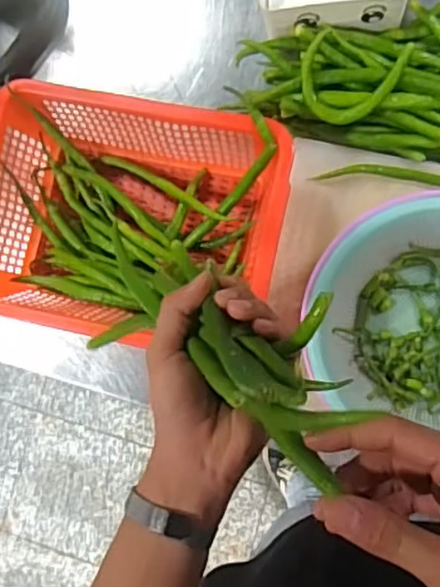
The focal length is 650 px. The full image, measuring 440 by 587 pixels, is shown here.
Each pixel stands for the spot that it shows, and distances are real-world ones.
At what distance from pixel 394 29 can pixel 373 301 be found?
1.040ft

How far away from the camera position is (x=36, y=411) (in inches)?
64.07

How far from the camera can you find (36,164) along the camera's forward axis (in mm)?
788

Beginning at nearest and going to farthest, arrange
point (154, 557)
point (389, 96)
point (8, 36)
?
1. point (154, 557)
2. point (389, 96)
3. point (8, 36)

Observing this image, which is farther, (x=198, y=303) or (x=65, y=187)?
(x=65, y=187)

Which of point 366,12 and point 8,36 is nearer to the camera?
point 366,12

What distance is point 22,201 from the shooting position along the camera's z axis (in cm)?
77.9

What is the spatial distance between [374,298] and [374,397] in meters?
0.104

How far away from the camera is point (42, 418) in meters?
1.622

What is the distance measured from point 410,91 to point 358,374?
307 mm

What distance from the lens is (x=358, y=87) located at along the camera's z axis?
715mm

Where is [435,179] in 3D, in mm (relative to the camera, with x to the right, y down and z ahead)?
(235, -125, 705)

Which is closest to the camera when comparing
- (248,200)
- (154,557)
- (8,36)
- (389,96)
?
(154,557)

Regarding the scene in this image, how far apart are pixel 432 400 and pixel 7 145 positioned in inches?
21.40

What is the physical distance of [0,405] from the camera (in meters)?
1.653

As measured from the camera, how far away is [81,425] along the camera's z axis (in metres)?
1.614

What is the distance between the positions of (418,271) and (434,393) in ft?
0.419

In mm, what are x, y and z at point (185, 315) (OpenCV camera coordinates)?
(-23, 15, 439)

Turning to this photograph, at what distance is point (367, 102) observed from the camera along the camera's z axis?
69.2 centimetres

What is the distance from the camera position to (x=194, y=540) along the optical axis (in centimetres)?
41.1

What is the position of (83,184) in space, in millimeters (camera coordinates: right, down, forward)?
(-162, -130, 780)

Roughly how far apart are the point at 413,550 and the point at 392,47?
563 millimetres
